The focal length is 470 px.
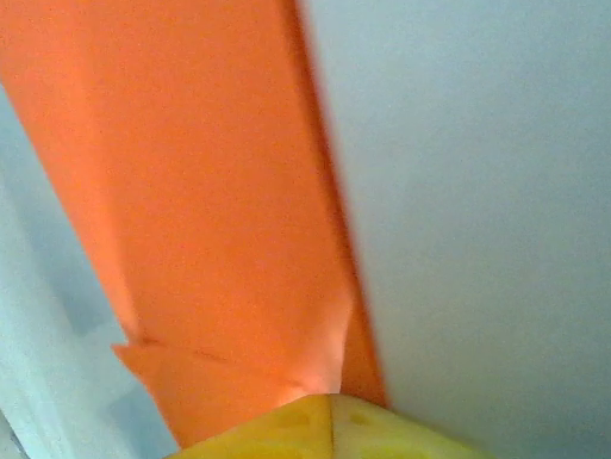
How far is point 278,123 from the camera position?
0.234 feet

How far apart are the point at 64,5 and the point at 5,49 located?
0.134 feet

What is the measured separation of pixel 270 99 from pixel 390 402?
54 mm

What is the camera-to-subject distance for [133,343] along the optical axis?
0.498ft

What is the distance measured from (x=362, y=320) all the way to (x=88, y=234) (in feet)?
0.325

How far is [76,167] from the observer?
0.415ft

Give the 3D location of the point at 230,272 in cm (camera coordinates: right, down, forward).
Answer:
(-1.5, 0.9, 9.6)

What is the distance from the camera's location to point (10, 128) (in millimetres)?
150

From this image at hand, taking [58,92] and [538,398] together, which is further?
[58,92]

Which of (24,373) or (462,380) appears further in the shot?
(24,373)

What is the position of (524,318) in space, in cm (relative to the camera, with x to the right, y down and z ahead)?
(2.7, 1.1, 5.7)

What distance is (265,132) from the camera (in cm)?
7.4

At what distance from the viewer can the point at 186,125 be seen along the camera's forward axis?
87 mm

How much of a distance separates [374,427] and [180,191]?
0.059m

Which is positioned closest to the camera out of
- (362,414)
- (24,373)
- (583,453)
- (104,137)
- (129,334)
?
(583,453)

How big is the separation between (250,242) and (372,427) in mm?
39

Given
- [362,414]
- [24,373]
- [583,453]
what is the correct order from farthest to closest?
[24,373]
[362,414]
[583,453]

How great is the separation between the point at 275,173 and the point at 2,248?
20.0cm

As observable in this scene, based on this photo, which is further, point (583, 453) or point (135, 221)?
point (135, 221)

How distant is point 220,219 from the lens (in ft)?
0.300

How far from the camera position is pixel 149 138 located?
97 mm

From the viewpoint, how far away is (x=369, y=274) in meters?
0.070

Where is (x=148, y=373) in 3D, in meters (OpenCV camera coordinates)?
(-0.052, 0.047, 0.154)
